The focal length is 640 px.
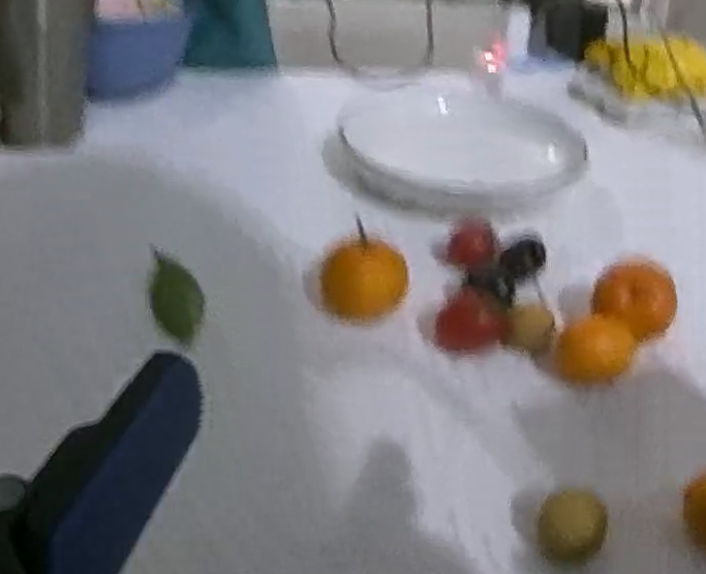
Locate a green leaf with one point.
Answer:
(178, 299)

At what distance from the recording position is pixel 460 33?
0.74m

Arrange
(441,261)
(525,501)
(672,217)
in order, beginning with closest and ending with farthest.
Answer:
(525,501)
(441,261)
(672,217)

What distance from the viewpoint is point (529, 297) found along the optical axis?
32.9cm

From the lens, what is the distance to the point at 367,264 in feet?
0.97

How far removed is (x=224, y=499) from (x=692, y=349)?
235mm

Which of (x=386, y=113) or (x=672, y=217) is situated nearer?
(x=672, y=217)

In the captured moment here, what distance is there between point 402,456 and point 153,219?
0.21 metres

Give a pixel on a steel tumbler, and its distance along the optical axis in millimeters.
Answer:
(40,43), 381 millimeters

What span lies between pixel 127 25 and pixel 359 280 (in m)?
0.32

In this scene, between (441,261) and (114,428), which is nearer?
(114,428)

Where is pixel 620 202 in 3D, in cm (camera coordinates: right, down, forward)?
(18.7, -5.7, 41.4)

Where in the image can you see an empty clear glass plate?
(462, 142)

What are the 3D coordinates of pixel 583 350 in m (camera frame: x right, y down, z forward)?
(0.099, 0.029, 0.262)

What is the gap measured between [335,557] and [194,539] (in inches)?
1.96

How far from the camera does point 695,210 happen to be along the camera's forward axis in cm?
40.7

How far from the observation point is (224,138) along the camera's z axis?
1.546 ft

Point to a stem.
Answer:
(361, 229)

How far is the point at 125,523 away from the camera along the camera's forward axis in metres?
0.09

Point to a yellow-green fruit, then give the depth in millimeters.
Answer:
(573, 526), 197 millimeters

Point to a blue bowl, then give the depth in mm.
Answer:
(142, 38), 470 mm

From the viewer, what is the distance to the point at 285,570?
203 millimetres

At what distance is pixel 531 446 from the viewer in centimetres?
24.9
